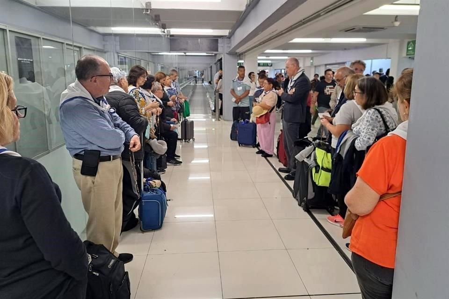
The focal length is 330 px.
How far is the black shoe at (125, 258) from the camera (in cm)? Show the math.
Edges: (118, 257), (133, 257)
Physical span across the view ≈ 12.2 cm
Span in the image = 133 - 118 = 15 px
Distance = focal length · physical span / span in the image = 330 · 12.2 / 15 = 268.4 cm
